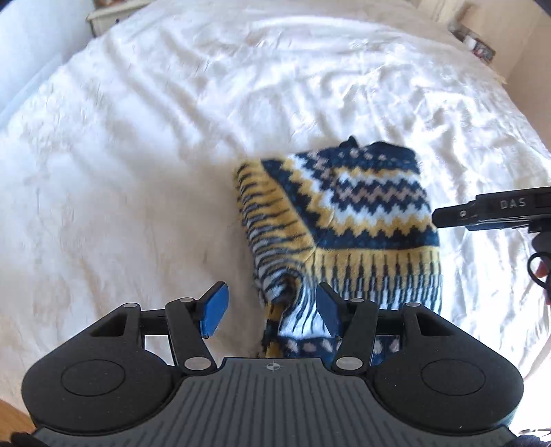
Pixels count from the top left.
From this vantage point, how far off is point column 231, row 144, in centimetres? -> Estimated at 31.2 cm.
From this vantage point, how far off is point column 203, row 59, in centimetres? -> Estimated at 40.9 cm.
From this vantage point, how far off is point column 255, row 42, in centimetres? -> Estimated at 47.6 cm.
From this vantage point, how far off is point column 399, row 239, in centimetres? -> Estimated at 24.0 cm.
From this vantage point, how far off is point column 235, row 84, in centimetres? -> Estimated at 37.4 cm.
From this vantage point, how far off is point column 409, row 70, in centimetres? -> Estimated at 50.1 cm.
